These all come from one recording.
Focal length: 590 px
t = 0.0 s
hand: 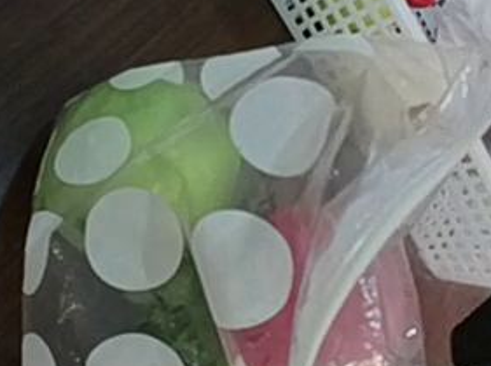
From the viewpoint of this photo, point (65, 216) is 203 mm away.
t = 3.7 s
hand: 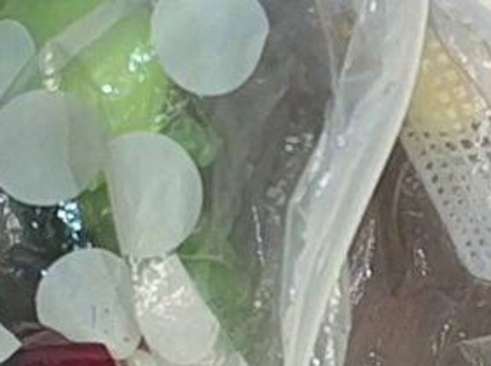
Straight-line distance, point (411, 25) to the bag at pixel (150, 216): 74 mm.
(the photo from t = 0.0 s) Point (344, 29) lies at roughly 331 mm from the camera.
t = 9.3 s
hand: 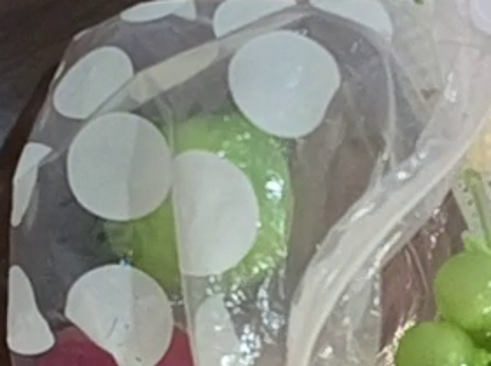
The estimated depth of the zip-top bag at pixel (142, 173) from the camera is 153 mm.
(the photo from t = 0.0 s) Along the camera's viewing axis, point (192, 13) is 334 mm out.
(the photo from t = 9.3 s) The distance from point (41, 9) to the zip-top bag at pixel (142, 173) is 150 mm.
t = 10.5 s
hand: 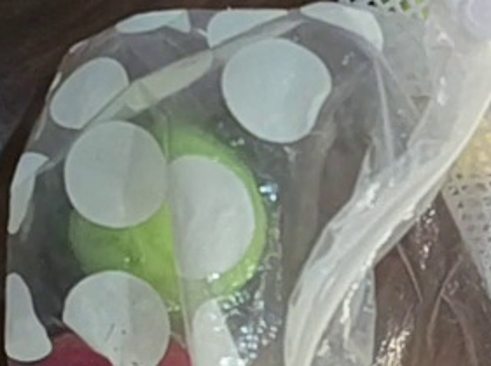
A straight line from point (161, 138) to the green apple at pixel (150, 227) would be 23 mm long.
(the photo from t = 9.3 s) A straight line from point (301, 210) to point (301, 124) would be 22 mm long.
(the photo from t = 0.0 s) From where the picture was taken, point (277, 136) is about 189 mm away.
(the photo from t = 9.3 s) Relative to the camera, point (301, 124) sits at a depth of 143 mm.
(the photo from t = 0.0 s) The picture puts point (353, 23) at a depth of 324 mm.
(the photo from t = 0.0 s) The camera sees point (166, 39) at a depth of 316 mm.
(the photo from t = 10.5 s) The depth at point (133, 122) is 153 mm.
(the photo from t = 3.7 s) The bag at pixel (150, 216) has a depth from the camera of 137 mm.
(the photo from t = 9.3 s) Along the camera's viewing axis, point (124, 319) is 153 mm out.
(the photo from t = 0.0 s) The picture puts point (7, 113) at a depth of 250 mm.
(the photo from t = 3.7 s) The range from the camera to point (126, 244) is 138 mm.
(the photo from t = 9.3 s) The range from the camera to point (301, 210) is 136 mm.
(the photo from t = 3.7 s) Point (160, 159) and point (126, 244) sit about 22 mm from each other.
